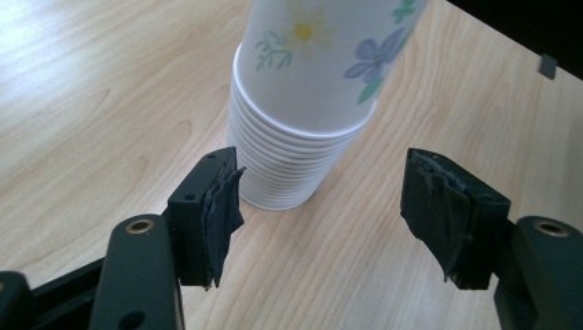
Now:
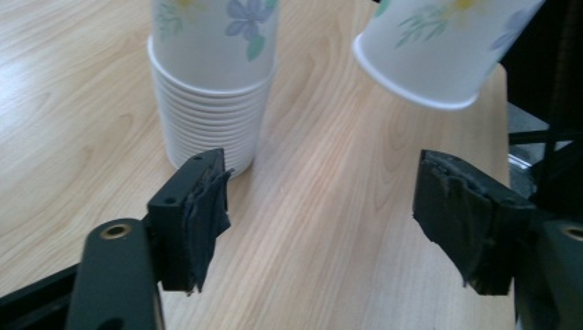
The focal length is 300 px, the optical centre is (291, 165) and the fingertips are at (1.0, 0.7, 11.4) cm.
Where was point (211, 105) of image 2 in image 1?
[295, 145]
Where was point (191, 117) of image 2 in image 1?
[268, 151]
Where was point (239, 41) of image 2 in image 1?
[356, 84]
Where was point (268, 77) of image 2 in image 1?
[367, 116]
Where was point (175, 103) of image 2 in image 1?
[253, 134]
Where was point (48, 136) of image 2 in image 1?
[106, 140]
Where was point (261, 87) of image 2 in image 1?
[357, 128]
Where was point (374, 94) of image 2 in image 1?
[451, 118]
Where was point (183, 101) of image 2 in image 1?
[264, 135]
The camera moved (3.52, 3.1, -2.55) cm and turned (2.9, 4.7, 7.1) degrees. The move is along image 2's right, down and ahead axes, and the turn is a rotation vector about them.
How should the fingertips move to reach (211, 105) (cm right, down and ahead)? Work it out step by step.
Same point in image 1: (295, 145)
Lens distortion: small
With the camera's turn undone = (295, 145) rotated by (-2.9, -4.7, -7.1) degrees = (269, 161)
Parallax in x = 269 - 211 = 58 px
Pixels from centre = 269 - 291 = -22 px
Depth = (focal length * move right - pixels from centre * move ahead) / parallax = (300 * 3.52 - (-22) * (-2.55)) / 58 = (1056 - 56.1) / 58 = 999.9 / 58 = 17.2 cm
Right of the camera = (x - centre x) * depth / focal length = (211 - 291) * 17.2 / 300 = -4.6 cm
Down from the camera = (y - centre y) * depth / focal length = (105 - 165) * 17.2 / 300 = -3.4 cm
Offset = (right, down, depth) - fingertips = (-4.6, -3.4, 17.2) - (1.0, 0.7, 11.4) = (-5.6, -4.1, 5.8) cm
Between the fingers? no
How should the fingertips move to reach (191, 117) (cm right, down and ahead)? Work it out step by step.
Same point in image 1: (268, 151)
Lens distortion: small
With the camera's turn undone = (268, 151) rotated by (-2.9, -4.7, -7.1) degrees = (242, 171)
Parallax in y = 171 - 117 = 54 px
Pixels from centre = 171 - 165 = 6 px
Depth = (focal length * move down - pixels from centre * move ahead) / parallax = (300 * 3.1 - 6 * (-2.55)) / 54 = (930 - (-15.3)) / 54 = 945.3 / 54 = 17.5 cm
Right of the camera = (x - centre x) * depth / focal length = (191 - 291) * 17.5 / 300 = -5.8 cm
Down from the camera = (y - centre y) * depth / focal length = (117 - 165) * 17.5 / 300 = -2.8 cm
Offset = (right, down, depth) - fingertips = (-5.8, -2.8, 17.5) - (1.0, 0.7, 11.4) = (-6.8, -3.5, 6.1) cm
Between the fingers? no
